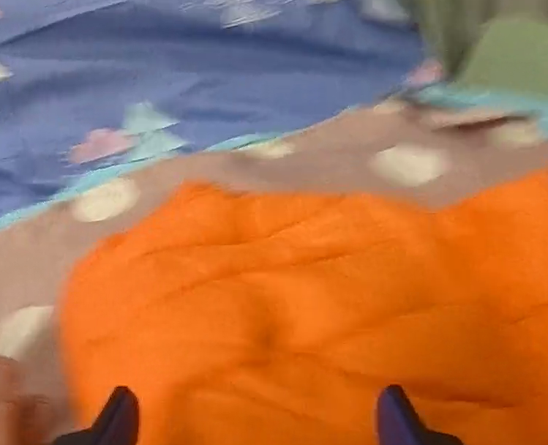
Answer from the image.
(1) distance from camera to the surface at (266,288)? Measure in mm.
Solution: 168
(2) distance from camera to the surface at (80,18)? Measure in mm.
Solution: 606
(3) distance from camera to the surface at (329,96)? Measure in mm.
Solution: 728
(4) distance from camera to the surface at (219,119)? Measure in mm.
Solution: 667
(5) distance from camera to the surface at (467,412)? Measure in mm.
Solution: 120
